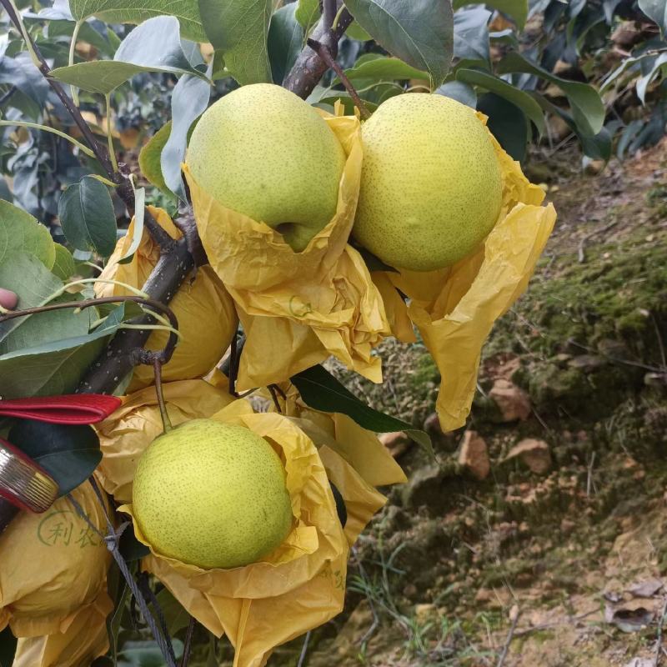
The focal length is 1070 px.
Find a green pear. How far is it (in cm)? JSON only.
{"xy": [425, 182], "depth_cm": 54.3}
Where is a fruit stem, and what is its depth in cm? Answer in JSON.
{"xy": [340, 75], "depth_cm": 56.9}
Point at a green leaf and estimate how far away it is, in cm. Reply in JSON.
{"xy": [132, 57], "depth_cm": 60.2}
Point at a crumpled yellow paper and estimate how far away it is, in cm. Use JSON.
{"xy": [473, 291], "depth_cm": 59.7}
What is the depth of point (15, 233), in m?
0.589
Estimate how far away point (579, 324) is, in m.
1.135
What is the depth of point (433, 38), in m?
0.545
